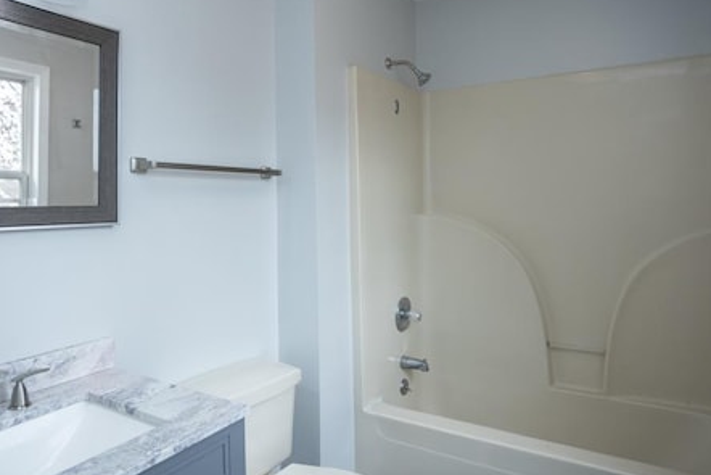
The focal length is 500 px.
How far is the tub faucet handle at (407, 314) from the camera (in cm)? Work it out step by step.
Edges: (401, 297), (419, 321)
Physical size ≈ 15.6 cm
Size in the image = sqrt((419 - 401)^2 + (321 - 297)^2) = 30 px
Depth = focal length * physical size / size in the image = 500 * 15.6 / 30 = 260.0 cm
